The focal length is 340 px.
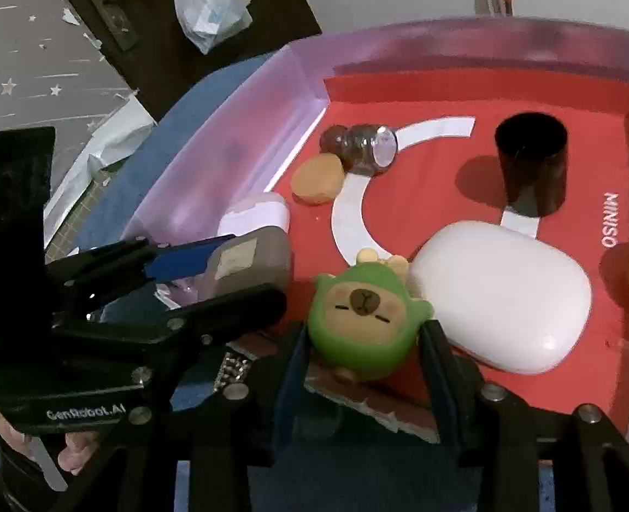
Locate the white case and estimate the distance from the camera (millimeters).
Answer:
(503,296), 113 millimeters

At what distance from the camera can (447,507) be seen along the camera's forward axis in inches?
3.98

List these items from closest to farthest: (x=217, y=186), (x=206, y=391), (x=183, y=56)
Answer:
(x=206, y=391)
(x=217, y=186)
(x=183, y=56)

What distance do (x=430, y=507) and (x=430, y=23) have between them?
27.8cm

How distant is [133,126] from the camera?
0.686 m

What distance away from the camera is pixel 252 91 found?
0.818ft

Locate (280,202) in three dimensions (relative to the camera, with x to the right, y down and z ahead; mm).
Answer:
(-22, -34, 214)

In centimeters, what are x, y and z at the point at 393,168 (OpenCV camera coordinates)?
(5.1, -5.8, 21.2)

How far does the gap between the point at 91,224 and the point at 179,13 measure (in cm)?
65.5

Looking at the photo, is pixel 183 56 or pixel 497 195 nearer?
pixel 497 195

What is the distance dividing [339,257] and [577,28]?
0.210 metres

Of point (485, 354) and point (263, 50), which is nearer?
point (485, 354)

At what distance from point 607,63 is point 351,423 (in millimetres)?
256

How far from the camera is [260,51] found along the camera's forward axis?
3.263 feet

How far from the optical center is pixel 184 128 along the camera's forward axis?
0.458 metres

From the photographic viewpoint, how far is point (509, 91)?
7.16 inches

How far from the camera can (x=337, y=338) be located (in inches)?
4.24

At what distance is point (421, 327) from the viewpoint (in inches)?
4.29
